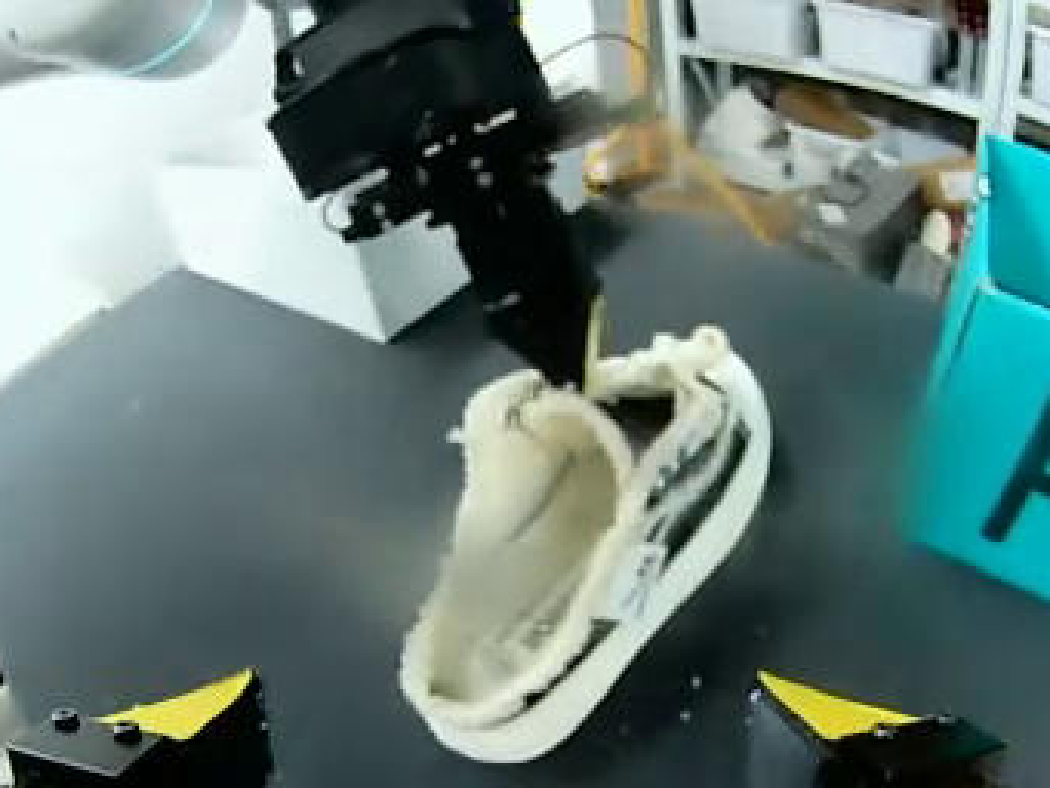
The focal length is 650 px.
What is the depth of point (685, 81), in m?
2.098
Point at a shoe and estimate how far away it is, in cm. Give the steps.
Position in the image: (654, 512)
Edges: (460, 431), (671, 615)
Size in the image = √((671 - 460)² + (615 - 431)²) = 280 px
Actual size ≈ 12.1 cm
Distance = focal length · actual size / size in the image = 650 · 12.1 / 280 = 28.1 cm
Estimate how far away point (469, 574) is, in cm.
27.9
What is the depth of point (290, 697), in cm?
29.6
